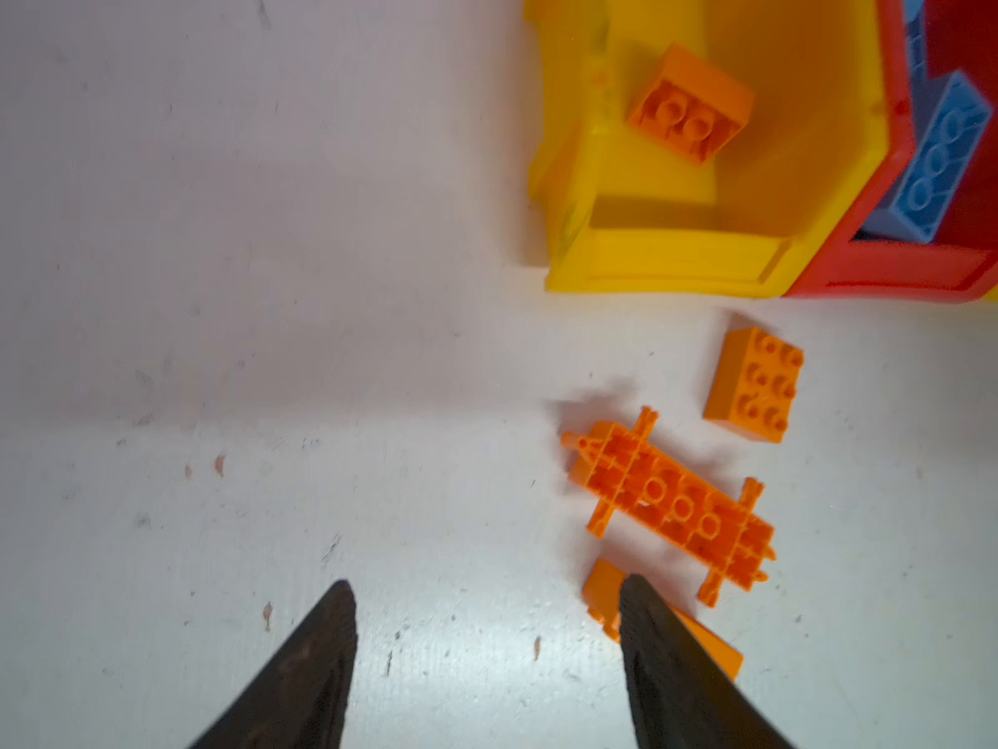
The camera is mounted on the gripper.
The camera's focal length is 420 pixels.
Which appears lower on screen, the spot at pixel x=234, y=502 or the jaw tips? In the picture, the jaw tips appear lower than the spot at pixel x=234, y=502.
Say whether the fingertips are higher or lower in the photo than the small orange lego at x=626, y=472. In the photo, the fingertips appear lower than the small orange lego at x=626, y=472.
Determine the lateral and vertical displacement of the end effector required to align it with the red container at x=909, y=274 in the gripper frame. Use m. The in-plane displacement from the gripper axis to the red container at x=909, y=274 amounts to 0.22 m to the right and 0.03 m up.
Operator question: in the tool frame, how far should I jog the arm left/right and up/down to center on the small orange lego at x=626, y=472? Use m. Aligning the claw with the small orange lego at x=626, y=472 in the gripper's own frame takes 0.07 m to the right and 0.04 m down.
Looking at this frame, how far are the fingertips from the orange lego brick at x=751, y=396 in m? Measured at the fingertips, my distance to the orange lego brick at x=751, y=396 is 0.18 m.
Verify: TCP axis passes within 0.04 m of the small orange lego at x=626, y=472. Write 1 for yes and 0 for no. 0
